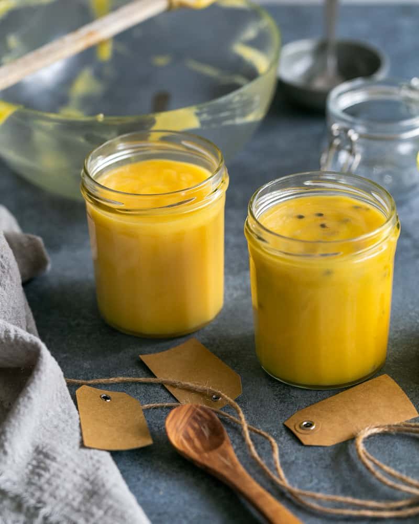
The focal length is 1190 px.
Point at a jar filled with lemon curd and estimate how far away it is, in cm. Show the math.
Pixel: (321, 277)
Endpoints: (321, 172), (321, 387)
Size in the image = 387 − 172 = 215 px
True size ≈ 10.7 cm
Distance = focal length × true size ÷ size in the image = 1190 × 10.7 ÷ 215 = 59.2 cm
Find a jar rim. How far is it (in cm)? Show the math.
Pixel: (325, 178)
Endpoints: (247, 206), (395, 208)
Size in the image = √((395 − 247)² + (208 − 206)²) = 148 px
True size ≈ 7.4 cm
Distance = focal length × true size ÷ size in the image = 1190 × 7.4 ÷ 148 = 59.5 cm
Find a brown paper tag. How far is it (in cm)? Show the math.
Pixel: (194, 372)
Endpoints: (140, 355), (240, 391)
Size in the image = √((240 − 140)² + (391 − 355)²) = 106 px
True size ≈ 5.6 cm
Distance = focal length × true size ÷ size in the image = 1190 × 5.6 ÷ 106 = 62.9 cm
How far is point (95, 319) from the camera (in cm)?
67.0
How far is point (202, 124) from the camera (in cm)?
71.0
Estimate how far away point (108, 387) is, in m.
0.617
